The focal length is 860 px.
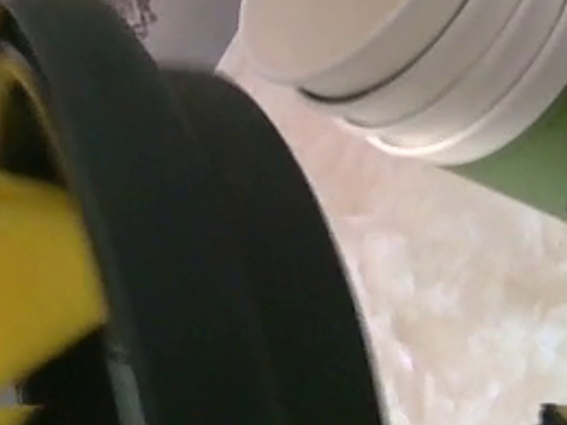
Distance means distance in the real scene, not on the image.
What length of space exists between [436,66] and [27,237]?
138 mm

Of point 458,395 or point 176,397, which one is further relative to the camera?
point 458,395

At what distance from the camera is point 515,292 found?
0.345 metres

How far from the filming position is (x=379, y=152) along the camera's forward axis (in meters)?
0.438

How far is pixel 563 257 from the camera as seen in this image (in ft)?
1.093

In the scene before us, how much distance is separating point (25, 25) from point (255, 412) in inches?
1.61

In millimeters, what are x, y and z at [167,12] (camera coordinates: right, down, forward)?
(-87, -150, 635)

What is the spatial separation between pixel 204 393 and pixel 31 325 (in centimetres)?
5.7

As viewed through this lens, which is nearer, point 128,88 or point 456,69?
point 128,88

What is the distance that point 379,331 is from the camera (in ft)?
1.291

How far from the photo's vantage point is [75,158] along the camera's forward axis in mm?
68

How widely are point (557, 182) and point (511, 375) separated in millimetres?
94

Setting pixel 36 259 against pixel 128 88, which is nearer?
pixel 128 88

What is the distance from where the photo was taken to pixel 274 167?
82 millimetres

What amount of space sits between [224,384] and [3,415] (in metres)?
0.036

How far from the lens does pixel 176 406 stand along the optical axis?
0.206 feet

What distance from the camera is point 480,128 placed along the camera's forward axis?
0.782 feet

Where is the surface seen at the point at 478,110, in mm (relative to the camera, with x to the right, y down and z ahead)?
(53, -28, 233)

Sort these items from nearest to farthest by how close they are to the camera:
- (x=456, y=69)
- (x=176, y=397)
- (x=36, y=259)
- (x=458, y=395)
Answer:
(x=176, y=397) → (x=36, y=259) → (x=456, y=69) → (x=458, y=395)

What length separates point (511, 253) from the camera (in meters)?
0.353

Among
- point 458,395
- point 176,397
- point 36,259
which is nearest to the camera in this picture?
point 176,397

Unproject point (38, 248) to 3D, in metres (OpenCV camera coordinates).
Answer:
(-0.031, 0.004, 0.111)

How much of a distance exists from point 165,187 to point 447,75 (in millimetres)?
167
